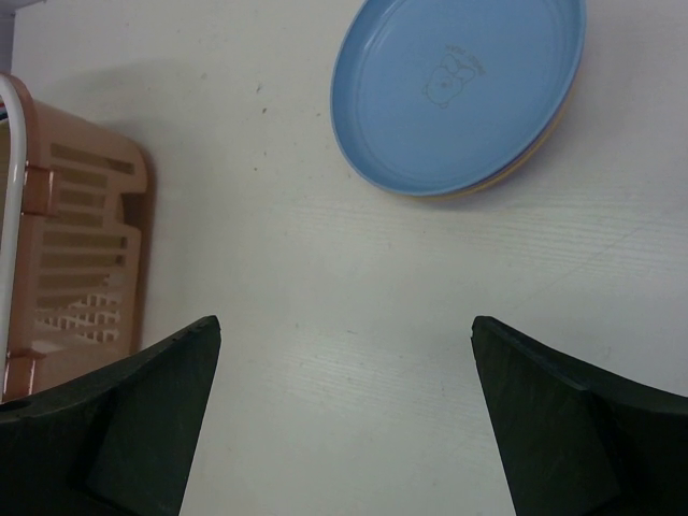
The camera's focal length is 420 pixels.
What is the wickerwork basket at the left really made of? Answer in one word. Plastic
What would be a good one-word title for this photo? Tabletop
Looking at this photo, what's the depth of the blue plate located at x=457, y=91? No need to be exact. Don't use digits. Thirteen inches
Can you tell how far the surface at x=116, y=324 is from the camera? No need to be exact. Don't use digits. Twenty inches
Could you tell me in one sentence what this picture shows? A blue plate with a faint cartoon animal design sits on top of another plate on a white surface, with a pinkish-orange plastic basket at the left and two dark gripper fingers reaching in from below.
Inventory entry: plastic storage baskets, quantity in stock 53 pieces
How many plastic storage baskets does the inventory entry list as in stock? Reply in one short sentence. The entry lists 53 pieces in stock.
